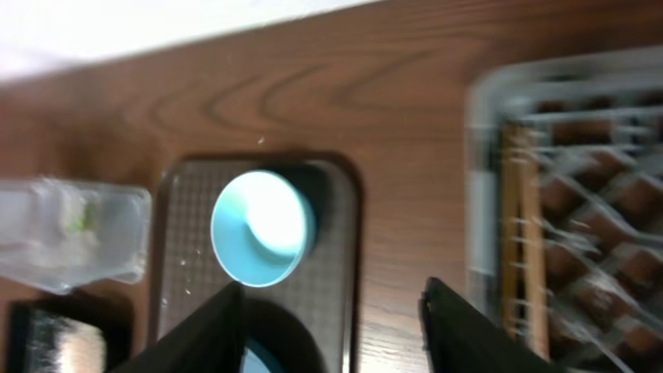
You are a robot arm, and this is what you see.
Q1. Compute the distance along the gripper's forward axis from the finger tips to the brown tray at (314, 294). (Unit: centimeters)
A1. Roughly 21.4 centimeters.

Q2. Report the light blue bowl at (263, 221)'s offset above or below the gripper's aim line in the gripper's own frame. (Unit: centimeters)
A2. 13.5 centimeters down.

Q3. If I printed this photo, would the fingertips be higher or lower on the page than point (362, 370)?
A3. Higher.

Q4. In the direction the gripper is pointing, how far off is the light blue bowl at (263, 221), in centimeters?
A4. Roughly 27.4 centimeters.

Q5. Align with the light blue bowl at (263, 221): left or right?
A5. Left.

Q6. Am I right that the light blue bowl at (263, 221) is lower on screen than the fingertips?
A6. No.

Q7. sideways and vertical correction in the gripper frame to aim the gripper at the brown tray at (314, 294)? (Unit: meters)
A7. 0.017 meters to the left, then 0.192 meters down.

